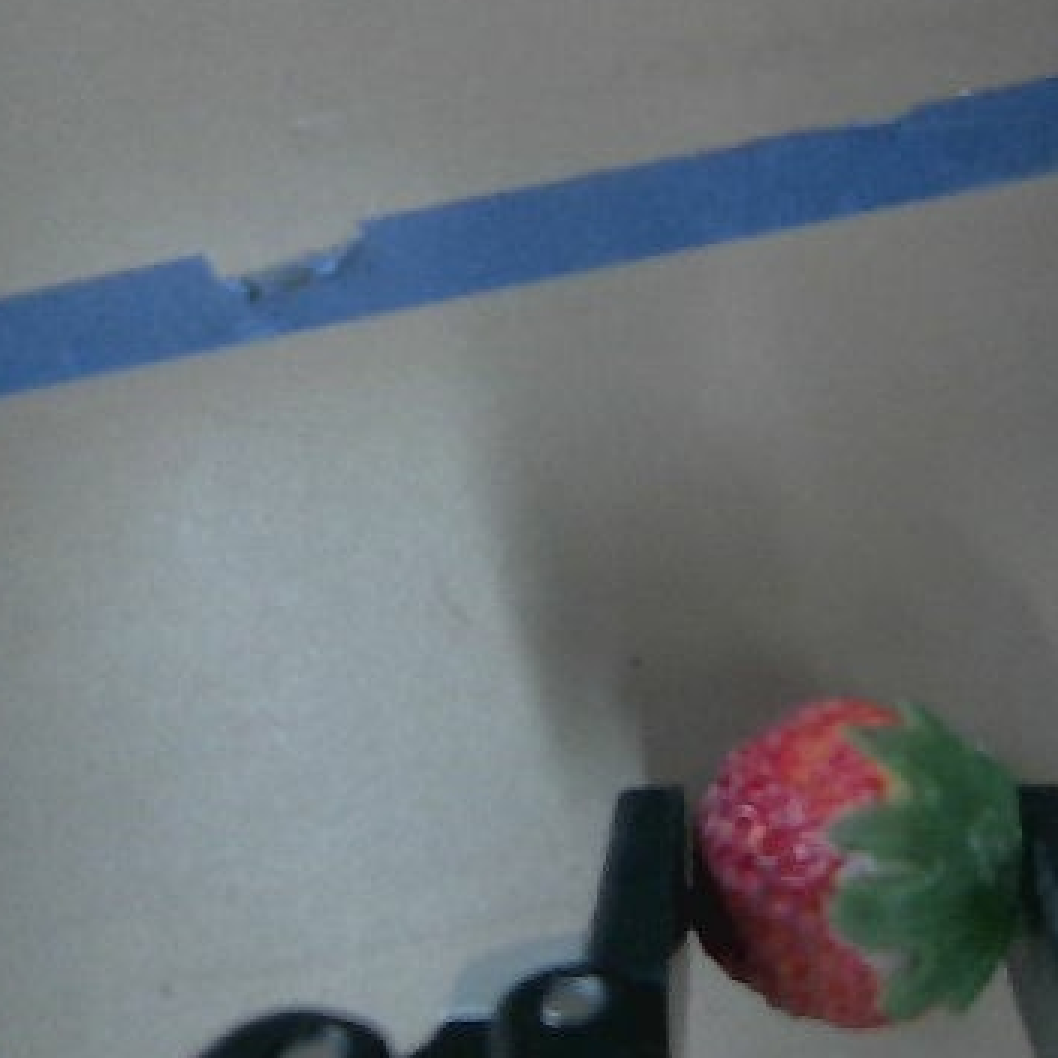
- Estimate the strawberry's real width, not how big it looks in the image. Measure in cm. No need to be exact.
- roughly 3 centimetres
